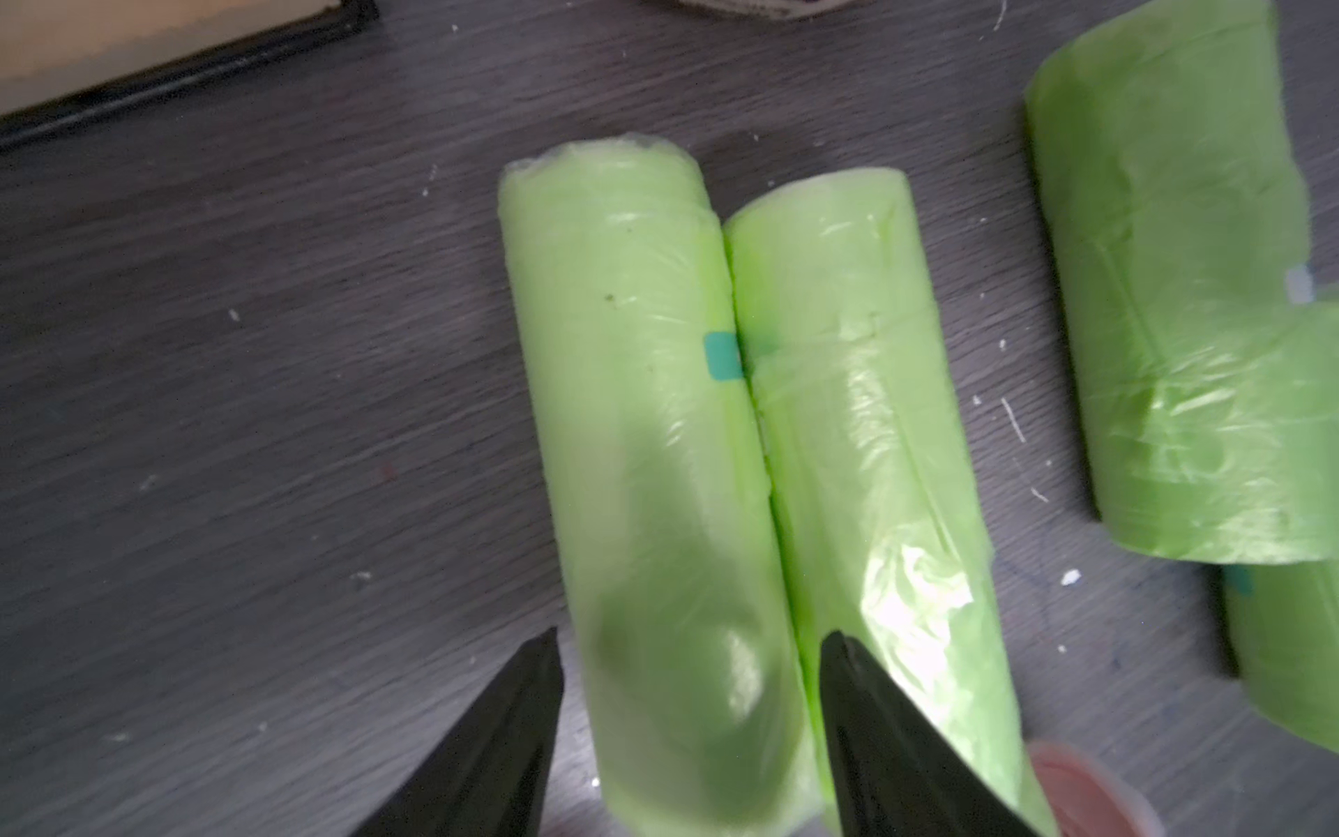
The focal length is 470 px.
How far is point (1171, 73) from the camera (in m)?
0.121
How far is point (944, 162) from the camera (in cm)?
15.9
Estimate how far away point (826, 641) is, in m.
0.087
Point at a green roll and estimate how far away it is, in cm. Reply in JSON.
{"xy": [886, 542], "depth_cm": 9.5}
